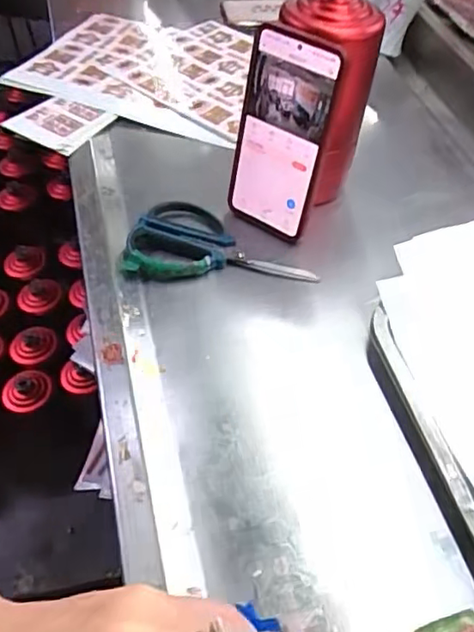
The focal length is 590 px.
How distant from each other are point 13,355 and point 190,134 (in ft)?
1.667

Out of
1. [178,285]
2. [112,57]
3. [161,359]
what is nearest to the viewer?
[161,359]

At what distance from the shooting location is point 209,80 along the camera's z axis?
2.379 ft

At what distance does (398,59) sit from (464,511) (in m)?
0.681

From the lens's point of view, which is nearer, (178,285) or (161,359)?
(161,359)

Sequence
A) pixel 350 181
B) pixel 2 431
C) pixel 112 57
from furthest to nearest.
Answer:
pixel 2 431
pixel 112 57
pixel 350 181

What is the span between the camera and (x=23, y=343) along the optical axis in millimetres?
968

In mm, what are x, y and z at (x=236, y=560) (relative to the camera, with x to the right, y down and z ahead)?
(0, 146, 356)

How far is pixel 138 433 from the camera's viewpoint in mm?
408

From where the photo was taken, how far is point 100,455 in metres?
0.653

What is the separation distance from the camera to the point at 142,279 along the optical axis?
1.639ft

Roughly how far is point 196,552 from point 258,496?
5.3 centimetres

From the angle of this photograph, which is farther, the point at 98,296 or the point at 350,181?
the point at 350,181

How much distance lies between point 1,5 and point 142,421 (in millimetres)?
1312

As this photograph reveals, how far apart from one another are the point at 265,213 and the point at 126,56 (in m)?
0.354

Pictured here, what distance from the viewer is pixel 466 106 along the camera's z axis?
0.822 m

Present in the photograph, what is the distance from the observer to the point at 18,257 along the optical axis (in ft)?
3.590

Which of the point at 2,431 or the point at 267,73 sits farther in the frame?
the point at 2,431

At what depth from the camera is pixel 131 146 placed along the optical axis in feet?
2.116

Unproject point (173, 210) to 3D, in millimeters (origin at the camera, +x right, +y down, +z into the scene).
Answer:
(-59, -97, 545)

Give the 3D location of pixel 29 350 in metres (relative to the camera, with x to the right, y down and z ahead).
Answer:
(-0.337, 0.056, 0.971)

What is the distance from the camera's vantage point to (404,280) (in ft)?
1.527

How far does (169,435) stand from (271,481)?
76mm
